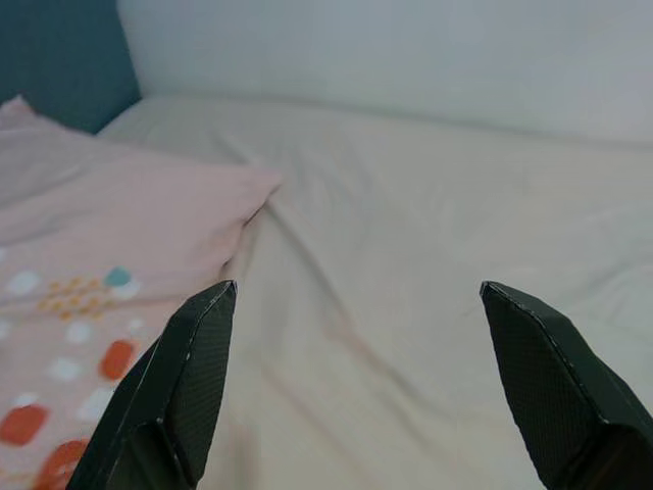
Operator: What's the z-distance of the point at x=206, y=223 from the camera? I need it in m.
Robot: From the lens, the point at x=206, y=223 is about 0.517 m away.
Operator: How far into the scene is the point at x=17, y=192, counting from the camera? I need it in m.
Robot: The depth of the point at x=17, y=192 is 0.448 m.
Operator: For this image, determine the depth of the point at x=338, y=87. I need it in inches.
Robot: The point at x=338, y=87 appears at a camera distance of 34.1 in.
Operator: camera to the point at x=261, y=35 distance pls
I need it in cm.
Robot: Measured from the camera, the point at x=261, y=35 is 82.7 cm away.
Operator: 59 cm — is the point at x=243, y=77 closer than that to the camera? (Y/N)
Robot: N
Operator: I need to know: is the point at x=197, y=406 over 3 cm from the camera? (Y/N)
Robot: Y
